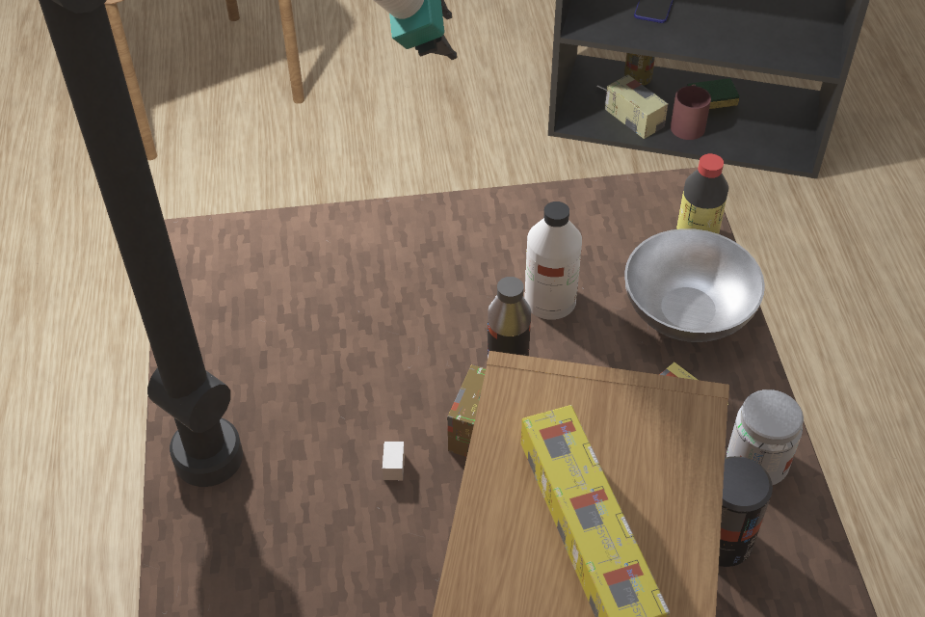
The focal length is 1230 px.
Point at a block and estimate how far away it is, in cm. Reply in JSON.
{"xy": [393, 461], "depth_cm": 138.2}
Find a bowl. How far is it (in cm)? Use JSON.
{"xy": [694, 284], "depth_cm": 157.4}
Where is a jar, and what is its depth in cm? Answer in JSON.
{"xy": [768, 432], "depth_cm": 131.5}
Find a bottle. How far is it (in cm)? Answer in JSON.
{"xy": [509, 319], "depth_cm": 140.0}
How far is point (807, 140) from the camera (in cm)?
284.5
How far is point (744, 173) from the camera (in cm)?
279.7
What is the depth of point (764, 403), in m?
1.339
